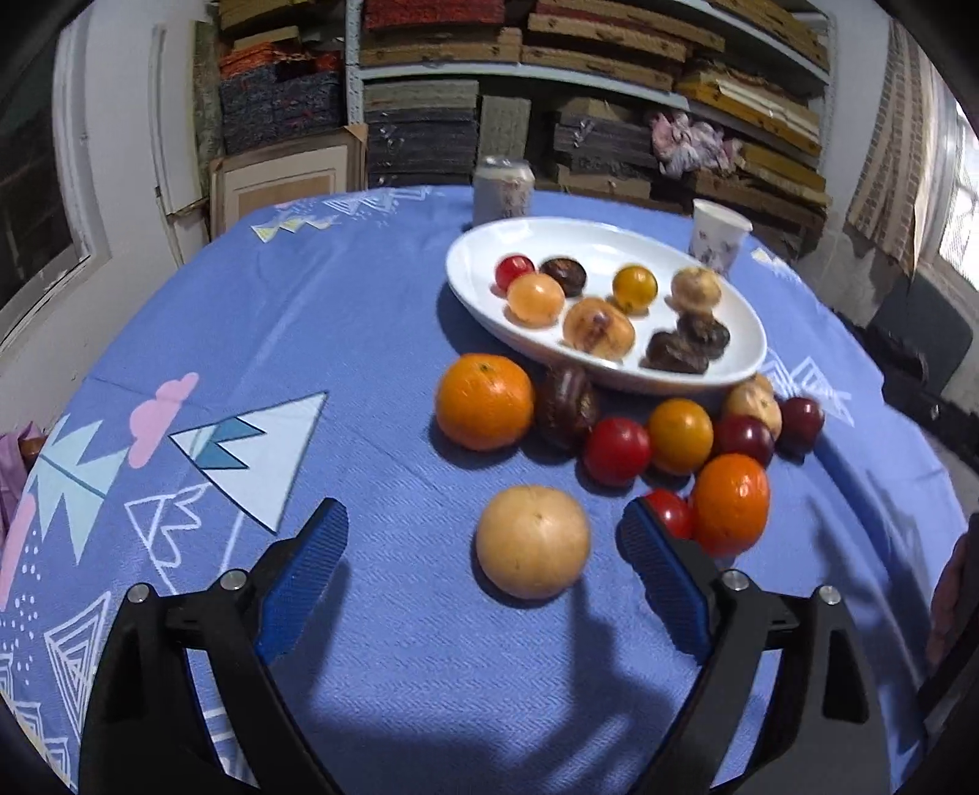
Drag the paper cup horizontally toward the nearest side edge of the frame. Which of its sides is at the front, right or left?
right

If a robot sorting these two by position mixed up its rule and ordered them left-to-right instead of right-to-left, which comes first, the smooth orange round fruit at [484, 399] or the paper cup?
the smooth orange round fruit

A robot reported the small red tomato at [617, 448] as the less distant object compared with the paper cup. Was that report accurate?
yes

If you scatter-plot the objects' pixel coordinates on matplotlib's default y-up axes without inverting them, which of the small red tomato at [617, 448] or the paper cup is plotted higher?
the small red tomato

